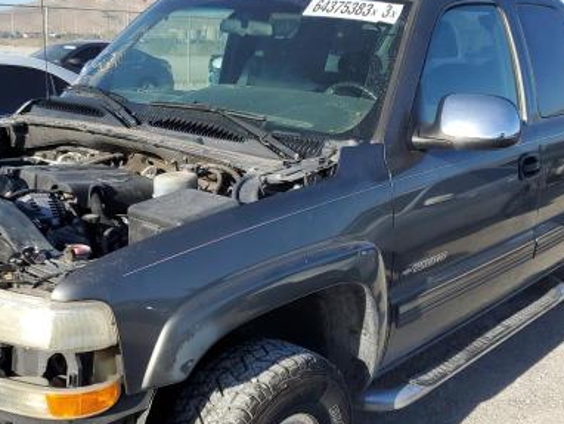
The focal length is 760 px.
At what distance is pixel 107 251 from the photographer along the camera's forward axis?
102 inches

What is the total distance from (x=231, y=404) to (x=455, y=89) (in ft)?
6.03

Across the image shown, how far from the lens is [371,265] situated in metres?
2.74

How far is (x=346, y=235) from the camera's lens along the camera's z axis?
2.66 m

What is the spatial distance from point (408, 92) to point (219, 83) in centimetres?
93

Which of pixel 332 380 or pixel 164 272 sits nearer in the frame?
pixel 164 272

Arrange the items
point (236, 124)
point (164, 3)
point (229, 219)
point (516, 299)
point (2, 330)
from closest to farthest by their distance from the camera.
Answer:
point (2, 330), point (229, 219), point (236, 124), point (164, 3), point (516, 299)

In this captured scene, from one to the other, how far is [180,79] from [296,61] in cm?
62

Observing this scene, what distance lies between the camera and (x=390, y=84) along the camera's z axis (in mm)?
3044

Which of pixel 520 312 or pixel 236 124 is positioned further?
pixel 520 312

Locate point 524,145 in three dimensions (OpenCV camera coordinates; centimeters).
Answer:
(116, -31, 374)

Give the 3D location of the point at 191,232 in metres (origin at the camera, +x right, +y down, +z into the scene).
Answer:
(-0.27, 0.06, 2.25)

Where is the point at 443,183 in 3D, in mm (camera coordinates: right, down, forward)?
(654, -111, 3143)

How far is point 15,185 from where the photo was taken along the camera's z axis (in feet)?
9.46

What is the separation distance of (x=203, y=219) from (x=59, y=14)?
25781 mm

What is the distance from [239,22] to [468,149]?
1.27m

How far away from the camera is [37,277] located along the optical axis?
205cm

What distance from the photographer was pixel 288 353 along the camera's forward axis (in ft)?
8.13

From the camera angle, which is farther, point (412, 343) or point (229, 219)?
point (412, 343)

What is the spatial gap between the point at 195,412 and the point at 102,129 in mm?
1480

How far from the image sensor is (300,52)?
11.0ft

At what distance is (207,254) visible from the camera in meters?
2.20

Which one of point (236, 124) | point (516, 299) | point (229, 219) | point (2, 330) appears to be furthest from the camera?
point (516, 299)
